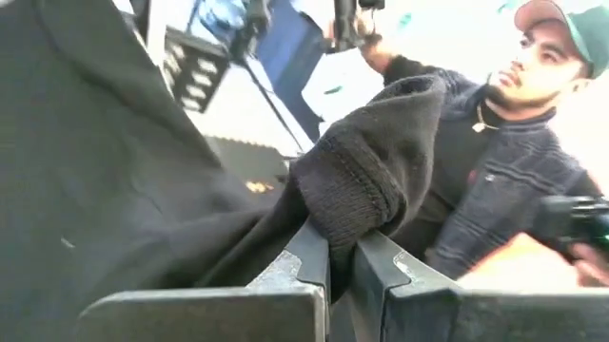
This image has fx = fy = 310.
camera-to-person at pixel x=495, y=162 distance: 72.6cm.
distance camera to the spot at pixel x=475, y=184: 74.7cm.
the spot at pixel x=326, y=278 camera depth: 6.1cm.
